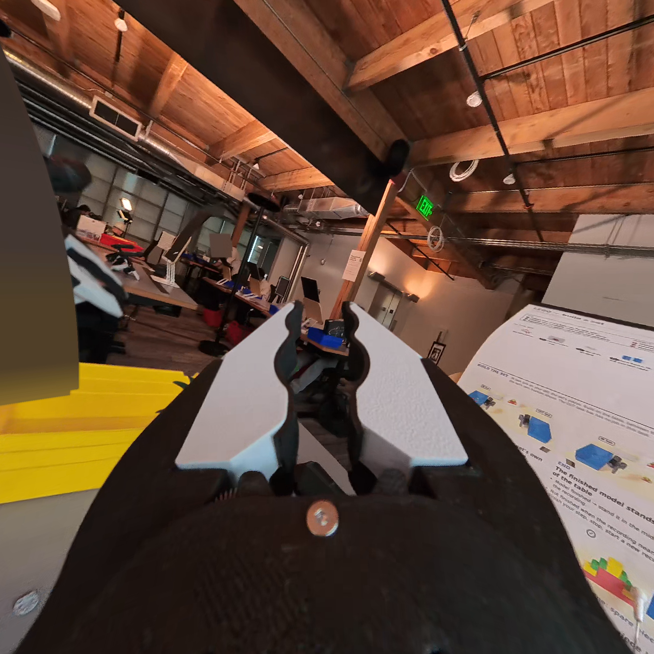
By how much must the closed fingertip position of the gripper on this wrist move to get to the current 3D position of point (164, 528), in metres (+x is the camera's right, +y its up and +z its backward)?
(-0.029, -0.052, 0.101)

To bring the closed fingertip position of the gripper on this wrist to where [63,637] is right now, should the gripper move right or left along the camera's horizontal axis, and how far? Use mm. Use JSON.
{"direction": "left", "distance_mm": 37}

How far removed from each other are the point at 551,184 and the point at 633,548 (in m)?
4.501

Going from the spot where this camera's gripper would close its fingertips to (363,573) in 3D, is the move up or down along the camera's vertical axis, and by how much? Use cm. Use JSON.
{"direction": "down", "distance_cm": 5.2}

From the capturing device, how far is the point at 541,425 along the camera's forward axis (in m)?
0.349

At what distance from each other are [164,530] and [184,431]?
0.96 inches

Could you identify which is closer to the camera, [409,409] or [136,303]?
[409,409]

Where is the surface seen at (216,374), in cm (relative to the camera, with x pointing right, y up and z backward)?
(-3.5, -1.5, -8.8)

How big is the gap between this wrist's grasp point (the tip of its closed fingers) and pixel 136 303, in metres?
1.668

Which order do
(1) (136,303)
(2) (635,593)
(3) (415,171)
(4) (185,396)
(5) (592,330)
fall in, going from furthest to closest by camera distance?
(3) (415,171)
(1) (136,303)
(5) (592,330)
(2) (635,593)
(4) (185,396)

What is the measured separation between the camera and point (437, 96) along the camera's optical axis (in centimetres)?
283.1

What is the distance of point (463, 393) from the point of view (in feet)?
0.265

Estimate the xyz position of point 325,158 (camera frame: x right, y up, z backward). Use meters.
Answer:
(-0.013, 1.827, -2.970)

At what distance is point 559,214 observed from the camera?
3.931 metres

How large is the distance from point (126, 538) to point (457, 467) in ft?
0.224

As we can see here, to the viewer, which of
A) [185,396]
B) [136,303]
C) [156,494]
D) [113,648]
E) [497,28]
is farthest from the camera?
[497,28]

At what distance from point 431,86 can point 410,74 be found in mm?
241

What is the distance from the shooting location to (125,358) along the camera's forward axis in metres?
2.358

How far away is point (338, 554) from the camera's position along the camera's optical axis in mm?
46

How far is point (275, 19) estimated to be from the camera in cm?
230.6

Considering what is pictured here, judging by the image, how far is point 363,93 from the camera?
3002 mm

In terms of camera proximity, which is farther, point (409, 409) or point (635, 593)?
point (635, 593)

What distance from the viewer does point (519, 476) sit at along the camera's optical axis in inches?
2.37

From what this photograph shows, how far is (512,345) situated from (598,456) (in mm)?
169

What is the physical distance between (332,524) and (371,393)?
3.6cm

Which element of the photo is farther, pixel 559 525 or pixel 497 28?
pixel 497 28

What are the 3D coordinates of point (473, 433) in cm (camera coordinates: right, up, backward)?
(3.7, -2.7, -6.9)
